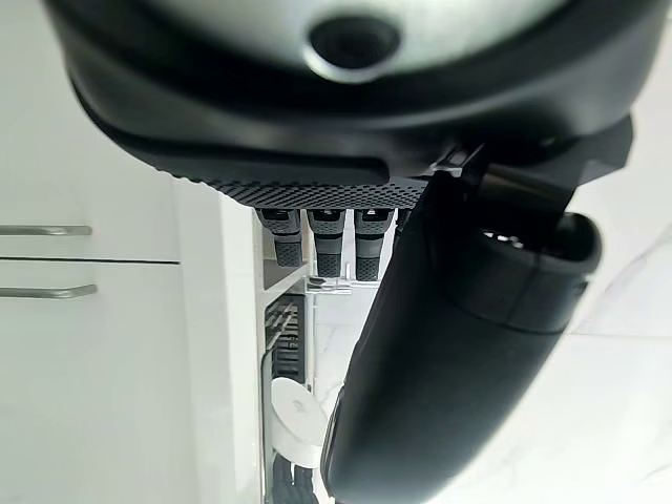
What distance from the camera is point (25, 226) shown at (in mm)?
325

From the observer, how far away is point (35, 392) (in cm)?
35.9

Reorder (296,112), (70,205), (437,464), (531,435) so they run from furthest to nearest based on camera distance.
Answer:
(531,435) > (70,205) > (437,464) > (296,112)

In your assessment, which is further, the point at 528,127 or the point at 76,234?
the point at 76,234

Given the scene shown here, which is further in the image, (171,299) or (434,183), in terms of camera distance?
(171,299)

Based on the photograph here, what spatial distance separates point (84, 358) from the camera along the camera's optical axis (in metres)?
0.35

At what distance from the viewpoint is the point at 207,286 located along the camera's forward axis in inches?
11.93

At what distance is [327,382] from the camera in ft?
2.87

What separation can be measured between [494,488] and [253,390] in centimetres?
89.3

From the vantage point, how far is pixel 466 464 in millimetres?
75

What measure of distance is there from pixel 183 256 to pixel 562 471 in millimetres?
1079

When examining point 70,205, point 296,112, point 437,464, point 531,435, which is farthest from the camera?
point 531,435

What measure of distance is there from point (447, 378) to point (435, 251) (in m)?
0.03

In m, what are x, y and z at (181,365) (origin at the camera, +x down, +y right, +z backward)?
(0.109, -0.184, -0.347)

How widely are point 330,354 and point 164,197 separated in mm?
639

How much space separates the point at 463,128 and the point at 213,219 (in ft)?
0.92

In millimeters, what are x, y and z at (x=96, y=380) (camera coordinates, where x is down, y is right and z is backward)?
(128, -283, -354)

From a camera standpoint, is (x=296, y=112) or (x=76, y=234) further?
(x=76, y=234)

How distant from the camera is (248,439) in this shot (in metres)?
0.33

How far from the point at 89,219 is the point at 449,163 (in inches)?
15.40

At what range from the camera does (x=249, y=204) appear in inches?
4.50

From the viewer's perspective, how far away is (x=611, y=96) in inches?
1.83

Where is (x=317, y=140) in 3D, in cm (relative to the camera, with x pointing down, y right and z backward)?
(-2.2, -0.5, -5.4)
